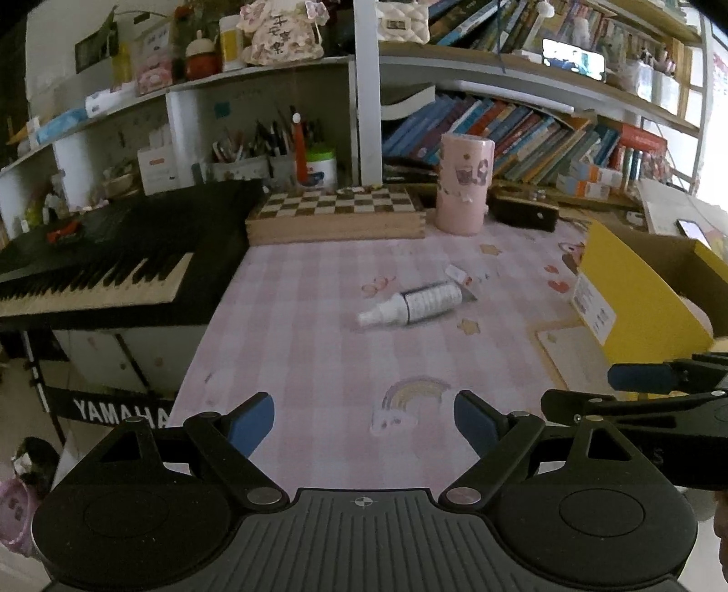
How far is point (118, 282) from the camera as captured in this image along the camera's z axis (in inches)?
17.15

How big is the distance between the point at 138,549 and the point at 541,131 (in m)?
0.863

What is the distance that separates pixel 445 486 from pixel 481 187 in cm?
45.0

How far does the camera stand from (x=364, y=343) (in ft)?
1.133

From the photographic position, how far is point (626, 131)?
61.5 centimetres

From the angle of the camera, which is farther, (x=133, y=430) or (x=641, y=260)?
(x=641, y=260)

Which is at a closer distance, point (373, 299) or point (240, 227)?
point (373, 299)

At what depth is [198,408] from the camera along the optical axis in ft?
0.911

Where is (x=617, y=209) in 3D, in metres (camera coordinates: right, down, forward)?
(0.642, -0.266, 0.666)

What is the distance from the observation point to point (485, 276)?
44.3 cm

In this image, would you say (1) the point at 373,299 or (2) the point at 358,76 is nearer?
(1) the point at 373,299

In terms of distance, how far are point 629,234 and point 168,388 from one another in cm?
132.8

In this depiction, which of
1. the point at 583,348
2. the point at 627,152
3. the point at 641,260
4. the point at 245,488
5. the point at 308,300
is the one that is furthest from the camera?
the point at 627,152

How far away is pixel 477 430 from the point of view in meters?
0.110

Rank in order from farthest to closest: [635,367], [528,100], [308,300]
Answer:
[528,100] → [308,300] → [635,367]

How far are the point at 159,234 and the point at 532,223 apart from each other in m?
0.681

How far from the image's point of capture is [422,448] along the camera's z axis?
24.7 cm

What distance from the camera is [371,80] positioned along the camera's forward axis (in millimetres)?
499

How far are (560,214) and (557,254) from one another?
20.8 centimetres

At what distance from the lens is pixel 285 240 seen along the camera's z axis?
1.727 ft

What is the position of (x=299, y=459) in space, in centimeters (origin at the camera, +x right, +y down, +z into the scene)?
(-5.1, 11.2, 24.2)

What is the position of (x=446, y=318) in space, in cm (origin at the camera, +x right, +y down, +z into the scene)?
(8.9, 0.6, 37.4)

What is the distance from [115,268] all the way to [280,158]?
0.454 metres
